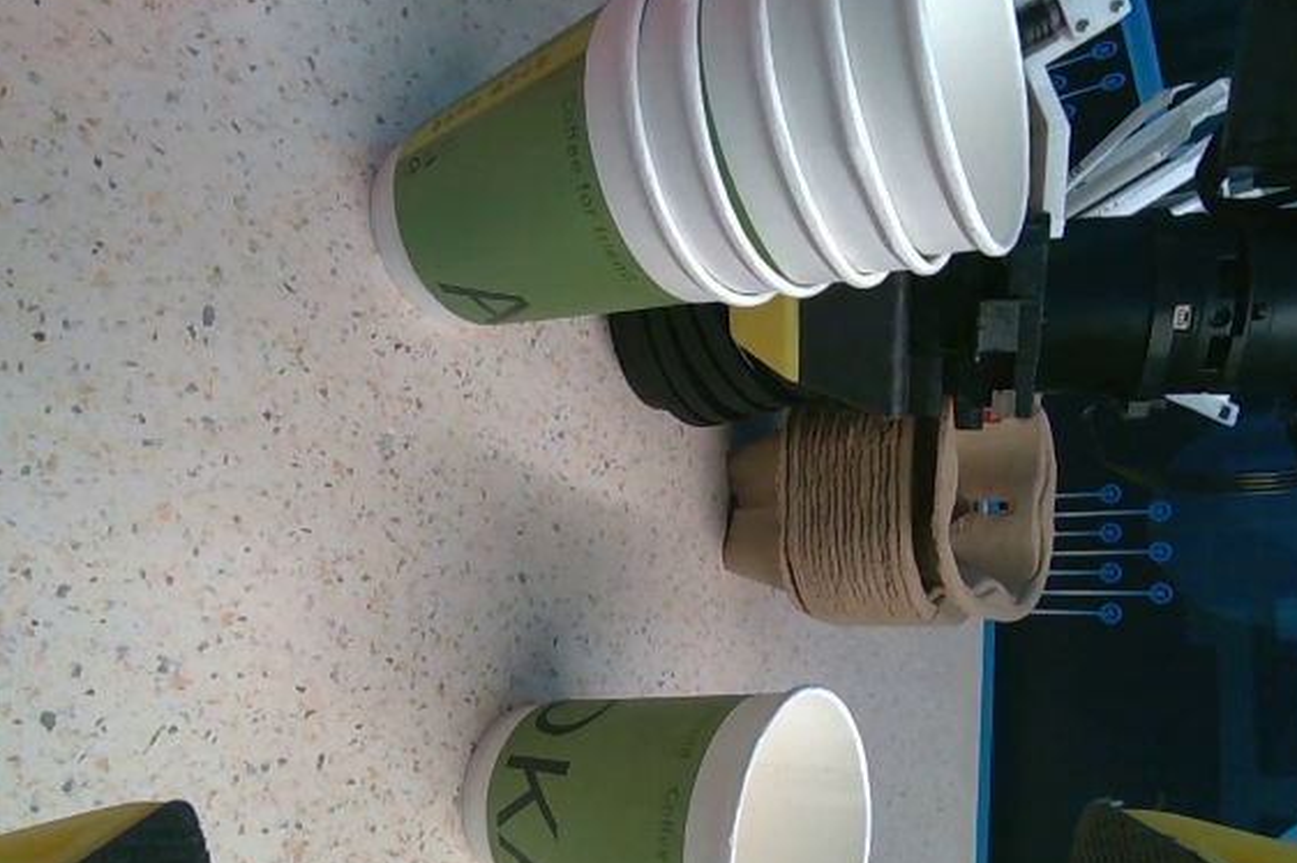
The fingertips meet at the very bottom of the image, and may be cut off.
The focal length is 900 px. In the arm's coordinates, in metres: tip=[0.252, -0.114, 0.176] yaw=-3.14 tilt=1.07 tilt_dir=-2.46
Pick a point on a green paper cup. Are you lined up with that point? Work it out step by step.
Green paper cup: pixel (695, 824)
Going straight down, the gripper lands at: (1, 731)
Error right in the image ≈ 0.123 m
Error up in the image ≈ -0.028 m
Image right, in the arm's axes = (cos(yaw), sin(yaw)) = (cos(-3.14), sin(-3.14)) = (-1.000, -0.002)
Image up, in the arm's axes = (-sin(yaw), cos(yaw)) = (0.002, -1.000)
Move = error right × image right + error up × image up = 0.123 × (-1.000, -0.002) + (-0.028) × (0.002, -1.000) = (-0.123, 0.028) m
New position = tip + move = (0.252, -0.114) + (-0.123, 0.028) = (0.129, -0.086) m
Distance to move = √((-0.123)² + 0.028²) = 0.126 m
Lined up (within 0.02 m)? 0.126 ≥ 0.02, so no
